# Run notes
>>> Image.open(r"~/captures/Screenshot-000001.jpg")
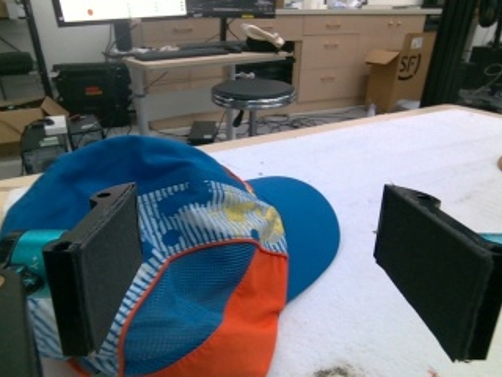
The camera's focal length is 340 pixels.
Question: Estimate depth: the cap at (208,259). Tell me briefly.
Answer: The depth at the cap at (208,259) is 0.20 m.

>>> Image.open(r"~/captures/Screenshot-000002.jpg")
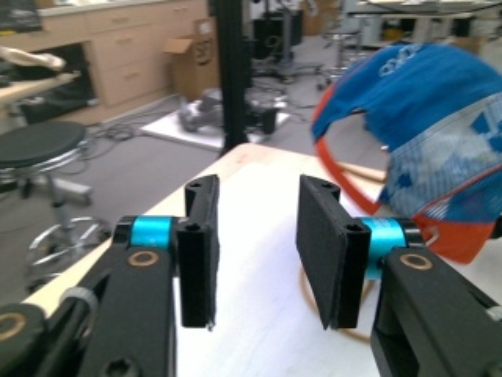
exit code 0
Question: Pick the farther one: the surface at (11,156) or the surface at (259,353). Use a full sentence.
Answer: Checking the surface at (11,156) against the surface at (259,353), the farther from the camera turns out to be the surface at (11,156).

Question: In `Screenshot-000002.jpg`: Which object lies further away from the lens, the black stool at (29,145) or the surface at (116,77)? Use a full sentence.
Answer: Of the black stool at (29,145) and the surface at (116,77), the camera is farther from the surface at (116,77).

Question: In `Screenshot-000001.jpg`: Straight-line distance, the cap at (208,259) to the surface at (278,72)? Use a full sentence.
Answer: The distance from the cap at (208,259) to the surface at (278,72) is 2.89 m.

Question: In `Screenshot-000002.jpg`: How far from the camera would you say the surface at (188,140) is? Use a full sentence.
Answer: The distance between the lens and the surface at (188,140) is 2.23 m.

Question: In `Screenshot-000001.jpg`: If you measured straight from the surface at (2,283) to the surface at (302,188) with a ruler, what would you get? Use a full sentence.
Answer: A string stretched from the surface at (2,283) to the surface at (302,188) would measure 0.30 m.

